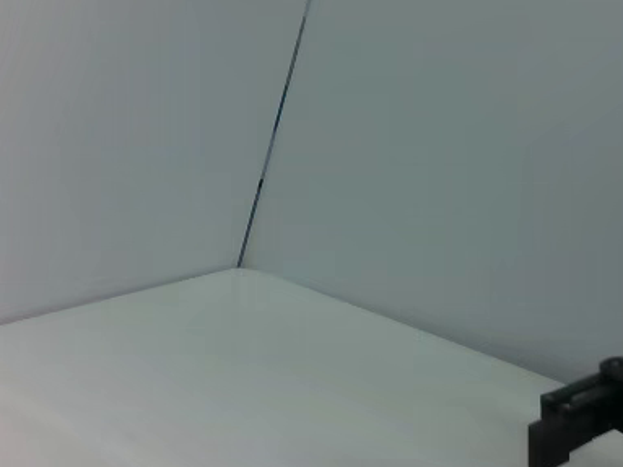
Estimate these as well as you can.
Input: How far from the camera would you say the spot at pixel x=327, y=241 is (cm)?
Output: 94.9 centimeters
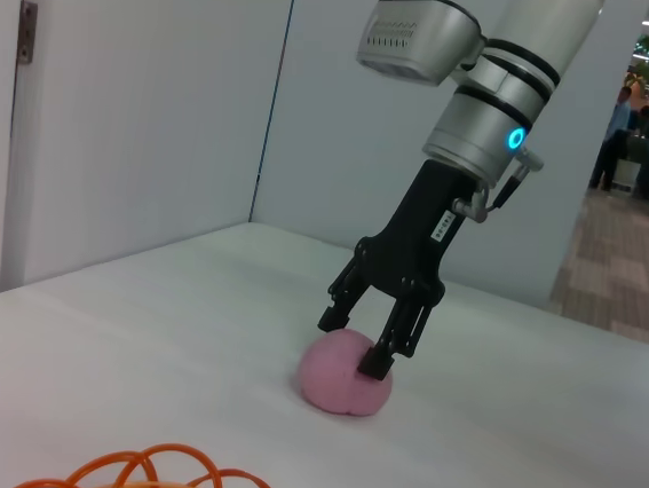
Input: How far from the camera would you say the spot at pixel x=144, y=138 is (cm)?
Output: 69.0 centimeters
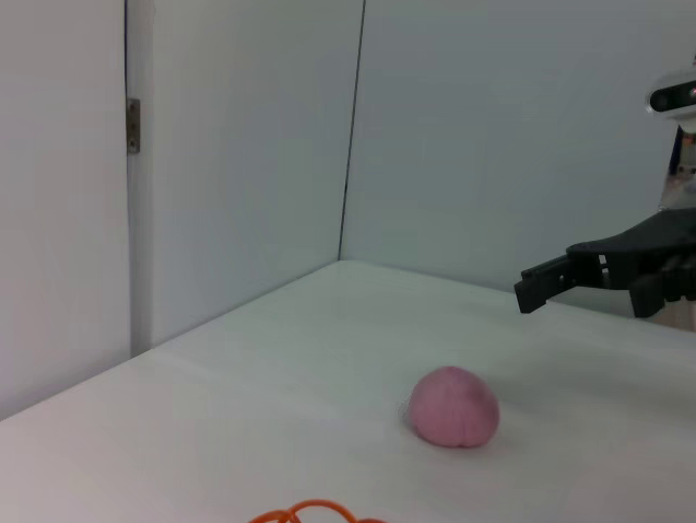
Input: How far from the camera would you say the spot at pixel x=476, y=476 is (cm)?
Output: 47.4 centimeters
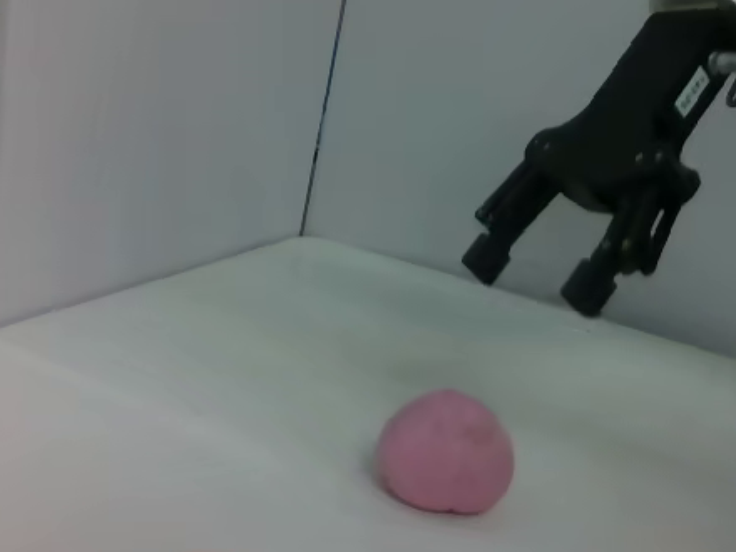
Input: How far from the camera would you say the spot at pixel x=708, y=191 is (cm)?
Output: 85.1 centimeters
